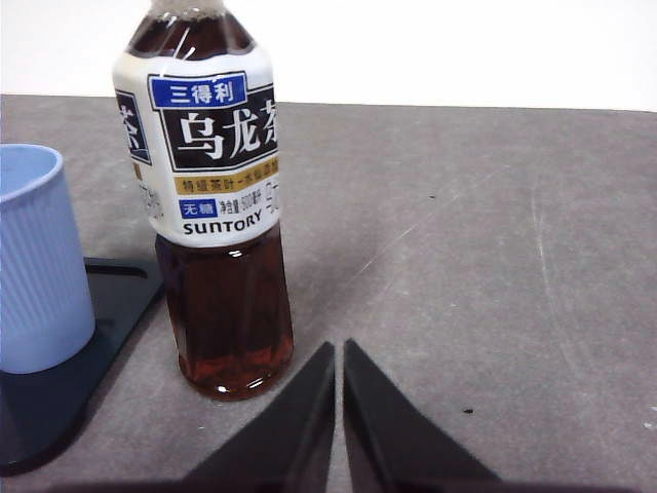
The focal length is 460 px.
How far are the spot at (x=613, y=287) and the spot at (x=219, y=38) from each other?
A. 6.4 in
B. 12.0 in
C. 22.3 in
B
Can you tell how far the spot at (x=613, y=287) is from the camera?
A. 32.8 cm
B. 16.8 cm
A
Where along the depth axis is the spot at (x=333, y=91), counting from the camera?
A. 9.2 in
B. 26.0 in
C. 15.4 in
B
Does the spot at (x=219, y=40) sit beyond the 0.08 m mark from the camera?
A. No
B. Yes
B
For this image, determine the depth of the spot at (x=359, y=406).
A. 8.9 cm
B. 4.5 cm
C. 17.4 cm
A
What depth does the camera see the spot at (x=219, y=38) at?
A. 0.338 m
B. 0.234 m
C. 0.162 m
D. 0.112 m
C
